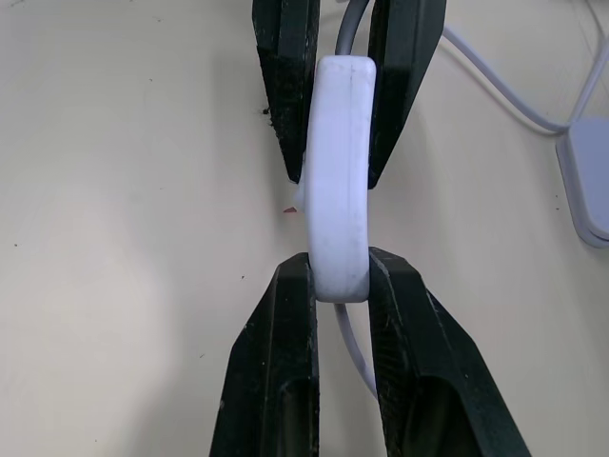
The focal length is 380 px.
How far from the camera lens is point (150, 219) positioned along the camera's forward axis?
5.71 inches

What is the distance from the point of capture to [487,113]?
0.20 m

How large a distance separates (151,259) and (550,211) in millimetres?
197

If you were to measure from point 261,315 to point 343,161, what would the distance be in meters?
0.04

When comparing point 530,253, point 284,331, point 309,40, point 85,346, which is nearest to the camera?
point 284,331

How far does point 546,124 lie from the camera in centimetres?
20.7

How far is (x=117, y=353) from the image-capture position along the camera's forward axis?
128mm

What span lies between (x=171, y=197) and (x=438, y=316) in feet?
0.38

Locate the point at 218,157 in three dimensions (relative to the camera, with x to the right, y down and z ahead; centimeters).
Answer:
(-3.5, -3.0, 16.0)

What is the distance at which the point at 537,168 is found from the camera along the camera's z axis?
0.20 m

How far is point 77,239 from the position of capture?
0.447ft

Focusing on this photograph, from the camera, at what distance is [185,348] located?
0.436 ft

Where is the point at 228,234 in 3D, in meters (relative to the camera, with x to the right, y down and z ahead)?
(-0.028, 0.003, 0.151)

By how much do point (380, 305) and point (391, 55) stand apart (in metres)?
0.06

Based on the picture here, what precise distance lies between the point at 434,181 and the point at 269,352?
0.14m

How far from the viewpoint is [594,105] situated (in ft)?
0.70

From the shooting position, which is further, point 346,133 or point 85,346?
point 85,346

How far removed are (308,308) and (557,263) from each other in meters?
0.17

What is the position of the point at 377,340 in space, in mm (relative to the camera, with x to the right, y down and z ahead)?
(16, 24, 79)

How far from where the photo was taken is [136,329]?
0.13 m

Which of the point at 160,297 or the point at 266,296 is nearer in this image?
the point at 266,296

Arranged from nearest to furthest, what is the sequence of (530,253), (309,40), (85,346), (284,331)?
(284,331), (309,40), (85,346), (530,253)

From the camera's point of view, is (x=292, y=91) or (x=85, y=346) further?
(x=85, y=346)
